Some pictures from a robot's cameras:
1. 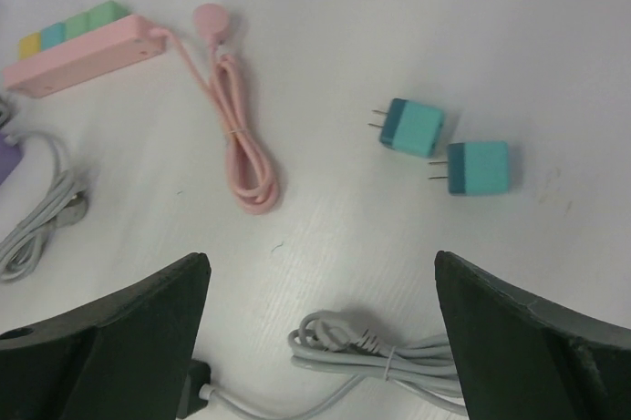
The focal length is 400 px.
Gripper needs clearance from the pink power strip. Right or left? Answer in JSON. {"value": "right"}
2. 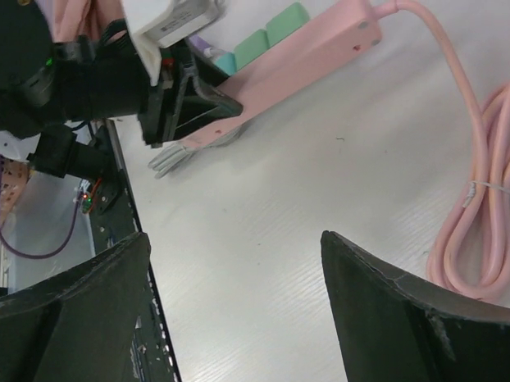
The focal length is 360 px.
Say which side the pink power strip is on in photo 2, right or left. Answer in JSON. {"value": "right"}
